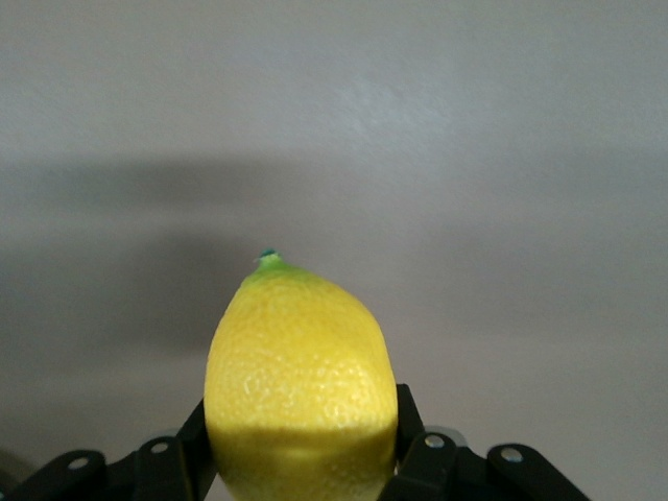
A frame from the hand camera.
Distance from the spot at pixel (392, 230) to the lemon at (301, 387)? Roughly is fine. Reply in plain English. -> That's roughly 19cm.
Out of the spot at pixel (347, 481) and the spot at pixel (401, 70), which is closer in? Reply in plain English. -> Closer: the spot at pixel (347, 481)
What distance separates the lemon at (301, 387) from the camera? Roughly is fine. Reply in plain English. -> Somewhere near 11cm.
